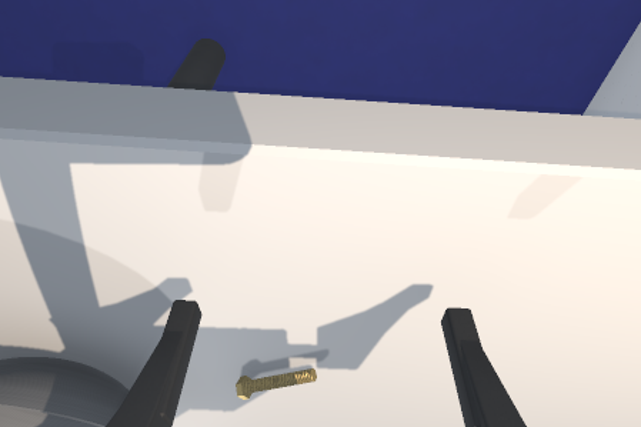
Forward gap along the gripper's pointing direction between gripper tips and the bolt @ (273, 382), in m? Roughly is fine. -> 0.01 m
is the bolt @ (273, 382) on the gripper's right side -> no
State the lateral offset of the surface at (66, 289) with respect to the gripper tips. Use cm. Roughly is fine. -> 10 cm to the left
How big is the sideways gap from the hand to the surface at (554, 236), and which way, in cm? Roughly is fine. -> 7 cm to the right
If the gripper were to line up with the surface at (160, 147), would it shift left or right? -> left
